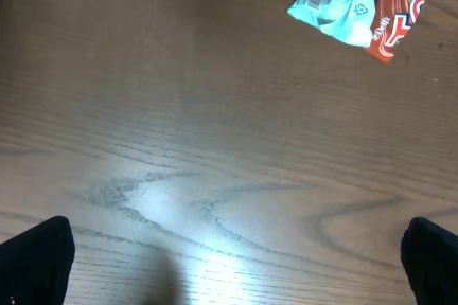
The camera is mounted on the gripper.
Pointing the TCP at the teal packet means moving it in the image up.
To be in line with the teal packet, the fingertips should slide 8.3 cm right.
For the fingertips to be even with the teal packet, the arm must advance 23.5 cm.
